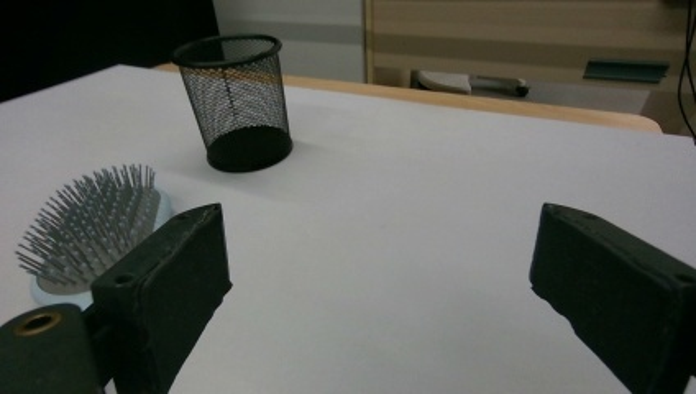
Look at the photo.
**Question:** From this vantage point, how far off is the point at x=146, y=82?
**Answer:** Approx. 21.5 in

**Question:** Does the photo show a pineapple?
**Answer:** No

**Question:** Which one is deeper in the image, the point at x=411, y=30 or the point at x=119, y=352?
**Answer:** The point at x=411, y=30

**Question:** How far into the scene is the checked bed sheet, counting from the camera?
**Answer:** Not visible

